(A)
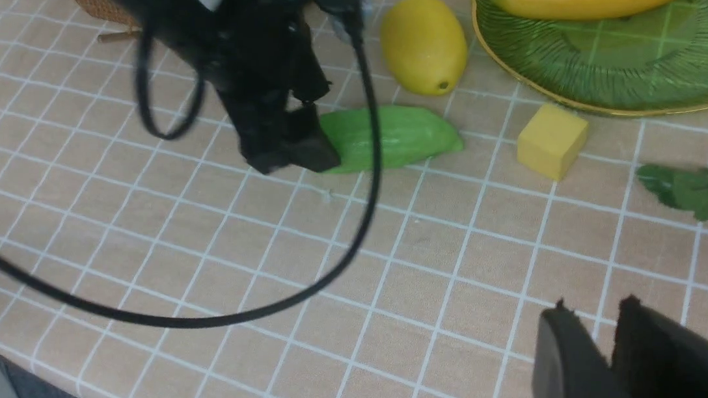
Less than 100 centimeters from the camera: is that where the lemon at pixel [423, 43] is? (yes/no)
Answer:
Yes.
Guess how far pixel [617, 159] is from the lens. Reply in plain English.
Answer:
Looks like 42.8 centimeters.
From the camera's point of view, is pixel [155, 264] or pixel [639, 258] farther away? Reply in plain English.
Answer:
pixel [155, 264]
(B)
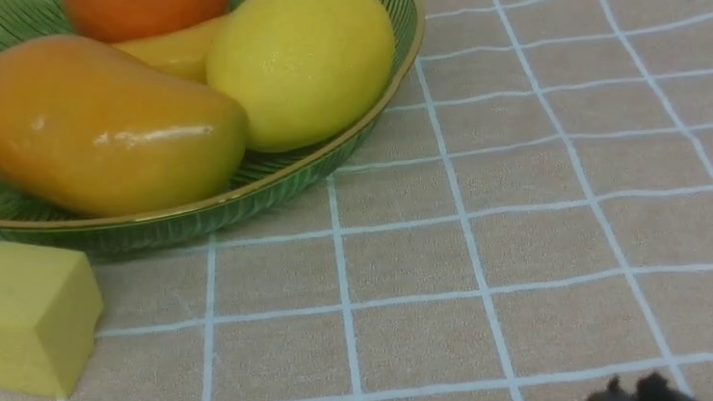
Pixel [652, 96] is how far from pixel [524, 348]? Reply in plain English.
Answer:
They're about 15.6 centimeters apart.
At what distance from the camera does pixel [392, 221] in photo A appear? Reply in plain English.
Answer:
Looks like 44.5 centimeters.
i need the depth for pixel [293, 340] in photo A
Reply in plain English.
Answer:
About 41.9 centimeters from the camera.
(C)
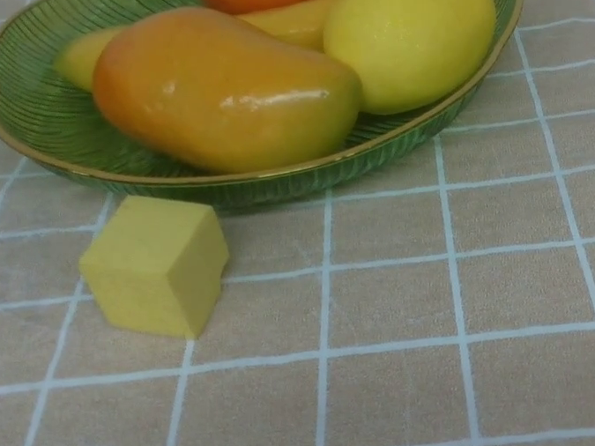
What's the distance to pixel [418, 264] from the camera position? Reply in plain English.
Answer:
I'd estimate 30.0 centimeters.
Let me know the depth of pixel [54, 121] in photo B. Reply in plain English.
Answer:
Its depth is about 29.8 centimeters.
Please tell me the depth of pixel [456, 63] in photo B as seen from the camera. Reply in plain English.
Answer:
The camera is 42.1 centimeters from pixel [456, 63] in photo B.
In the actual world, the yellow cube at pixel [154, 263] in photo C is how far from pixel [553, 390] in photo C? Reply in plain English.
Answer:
~13.8 centimeters
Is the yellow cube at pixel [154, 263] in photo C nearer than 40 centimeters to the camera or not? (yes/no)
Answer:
Yes.
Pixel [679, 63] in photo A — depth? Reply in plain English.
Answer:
About 45.4 centimeters from the camera.
